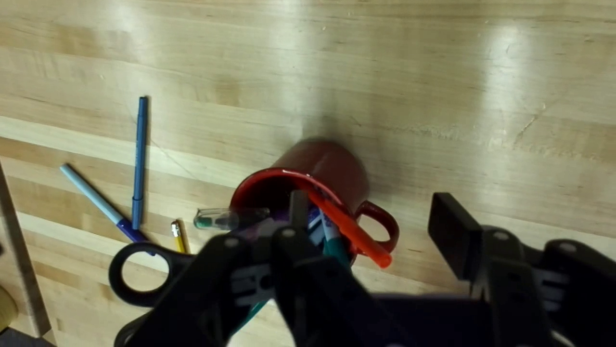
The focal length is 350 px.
Q1. What's the straight distance from the orange pen at (348, 226) over to the surface at (193, 188)? Use mm. A rough figure will do. Don't use digits.
A1. Two hundred six millimetres

Q2. How far into the scene is the surface at (198, 73), counting from the camera? Use mm. A rough figure will do. Don't use digits.
A2. Three hundred one millimetres

Q3. what depth is the orange pen at (348, 226) at
Use mm. A rough figure will do. Don't use digits.
A3. Two hundred millimetres

Q4. Give the depth of the surface at (326, 35) relative to the camera. Use mm. A rough figure will do. Don't use digits.
A4. Two hundred fifty-seven millimetres

Q5. From where this photo was taken, how far away is the surface at (193, 188)? Use mm. A rough figure will do. Don't use digits.
A5. Three hundred fifty-three millimetres

Q6. Estimate the true distance between the surface at (601, 67) and the surface at (104, 79). Use mm. A rough figure will do. Don't use digits.
A6. Three hundred ninety-one millimetres

Q7. camera to the surface at (601, 67) distance pls
Use mm. A rough figure will do. Don't use digits.
A7. Two hundred fourteen millimetres

